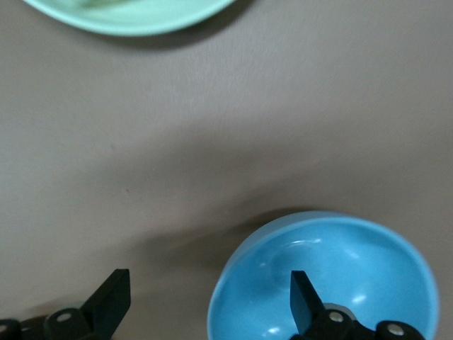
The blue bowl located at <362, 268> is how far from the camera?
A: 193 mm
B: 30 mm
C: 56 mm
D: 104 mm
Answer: A
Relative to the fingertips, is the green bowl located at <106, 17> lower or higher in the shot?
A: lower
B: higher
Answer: B
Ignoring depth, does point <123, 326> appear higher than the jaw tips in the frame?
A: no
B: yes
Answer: A
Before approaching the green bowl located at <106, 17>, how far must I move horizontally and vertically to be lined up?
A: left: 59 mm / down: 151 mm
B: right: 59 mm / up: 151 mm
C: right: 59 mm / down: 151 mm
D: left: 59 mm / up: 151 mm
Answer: D
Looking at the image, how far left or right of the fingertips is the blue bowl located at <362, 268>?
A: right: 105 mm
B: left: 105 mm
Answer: A
